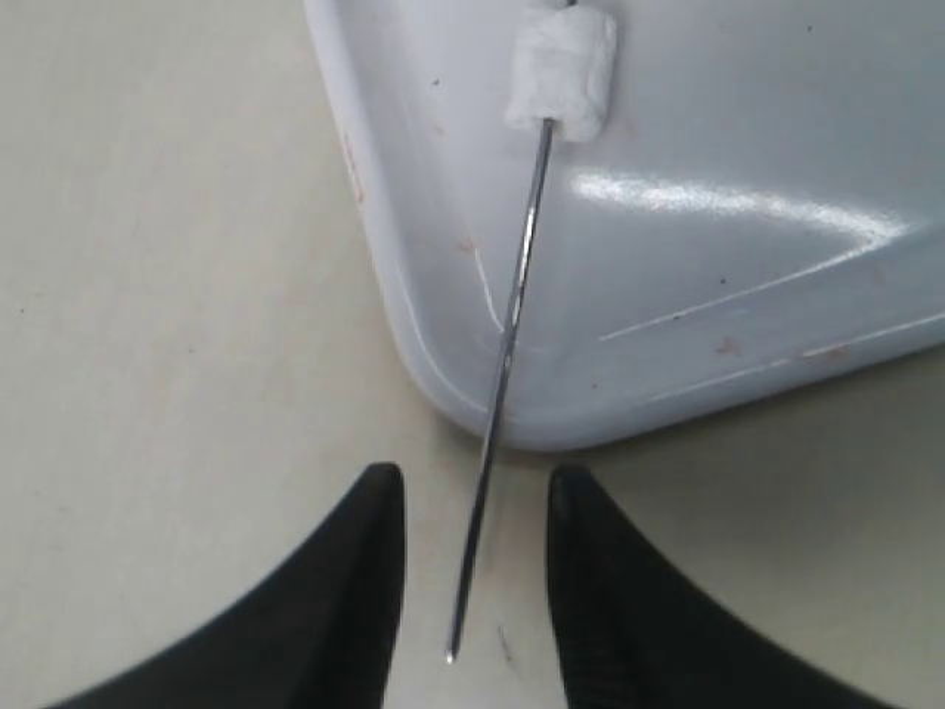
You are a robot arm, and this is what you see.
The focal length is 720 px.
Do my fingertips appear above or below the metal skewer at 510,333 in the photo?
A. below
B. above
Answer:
A.
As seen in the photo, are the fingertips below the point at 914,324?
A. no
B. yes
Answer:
B.
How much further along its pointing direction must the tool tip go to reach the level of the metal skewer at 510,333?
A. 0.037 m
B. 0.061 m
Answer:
A.
